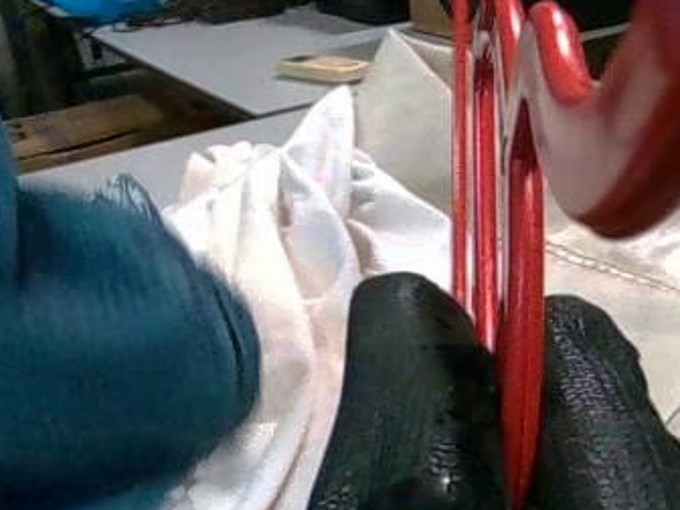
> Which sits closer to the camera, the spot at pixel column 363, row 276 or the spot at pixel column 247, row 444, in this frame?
the spot at pixel column 247, row 444
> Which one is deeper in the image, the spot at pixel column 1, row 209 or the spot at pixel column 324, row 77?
the spot at pixel column 324, row 77
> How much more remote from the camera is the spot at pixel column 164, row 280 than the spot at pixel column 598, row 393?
0.163 m
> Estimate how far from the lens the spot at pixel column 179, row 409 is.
0.233 m
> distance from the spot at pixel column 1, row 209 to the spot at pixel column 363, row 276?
0.143 m
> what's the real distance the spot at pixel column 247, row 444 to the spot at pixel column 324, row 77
0.723 m
